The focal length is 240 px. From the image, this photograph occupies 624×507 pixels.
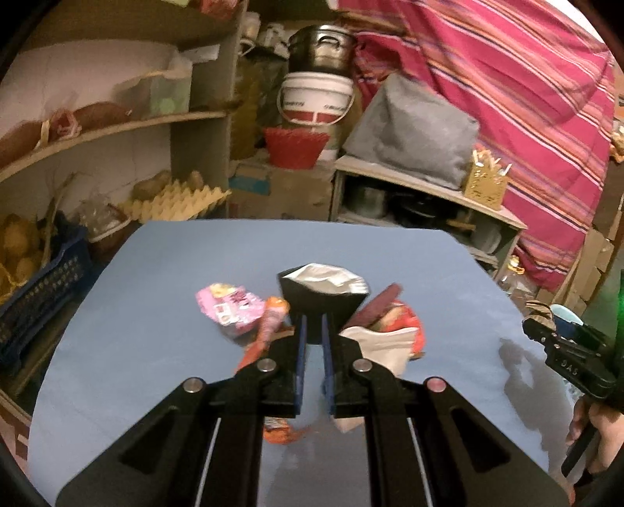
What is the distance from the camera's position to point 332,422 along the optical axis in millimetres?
177

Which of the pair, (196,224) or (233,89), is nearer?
(196,224)

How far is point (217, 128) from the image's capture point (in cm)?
64.5

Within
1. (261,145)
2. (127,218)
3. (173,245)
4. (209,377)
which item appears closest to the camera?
(209,377)

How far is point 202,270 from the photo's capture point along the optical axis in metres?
0.326

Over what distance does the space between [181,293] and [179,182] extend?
2.142ft

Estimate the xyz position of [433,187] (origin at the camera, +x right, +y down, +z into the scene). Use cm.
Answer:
(42.3, -24.2, 73.6)

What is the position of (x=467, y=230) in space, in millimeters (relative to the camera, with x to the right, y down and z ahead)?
(677, -113, 892)

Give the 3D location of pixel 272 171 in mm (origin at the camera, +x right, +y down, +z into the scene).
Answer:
(-125, -267, 713)

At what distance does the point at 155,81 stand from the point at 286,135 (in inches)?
17.40

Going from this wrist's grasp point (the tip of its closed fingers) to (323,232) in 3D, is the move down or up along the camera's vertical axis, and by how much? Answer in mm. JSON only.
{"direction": "up", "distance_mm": 80}

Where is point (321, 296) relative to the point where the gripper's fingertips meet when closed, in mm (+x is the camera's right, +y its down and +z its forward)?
(9, 3, 95)

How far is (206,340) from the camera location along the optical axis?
233 mm

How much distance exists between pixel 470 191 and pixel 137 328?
96.3 cm

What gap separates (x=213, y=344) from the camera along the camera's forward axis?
0.760ft

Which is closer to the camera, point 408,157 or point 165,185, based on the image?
point 165,185

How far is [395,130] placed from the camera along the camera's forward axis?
75.5 centimetres

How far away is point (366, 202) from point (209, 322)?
76.8 cm

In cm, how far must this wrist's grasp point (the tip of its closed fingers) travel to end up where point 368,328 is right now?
10.2

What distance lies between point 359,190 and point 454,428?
0.899 meters

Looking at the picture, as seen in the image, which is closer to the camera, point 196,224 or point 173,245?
point 173,245

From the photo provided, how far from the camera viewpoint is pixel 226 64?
0.526 meters

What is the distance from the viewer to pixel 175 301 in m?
0.270

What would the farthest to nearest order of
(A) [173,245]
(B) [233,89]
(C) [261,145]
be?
1. (C) [261,145]
2. (B) [233,89]
3. (A) [173,245]

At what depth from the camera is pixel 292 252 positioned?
0.390 m

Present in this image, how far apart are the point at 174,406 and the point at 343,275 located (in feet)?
0.690

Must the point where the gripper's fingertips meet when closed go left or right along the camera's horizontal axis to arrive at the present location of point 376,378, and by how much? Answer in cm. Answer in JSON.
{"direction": "right", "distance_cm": 2.0}
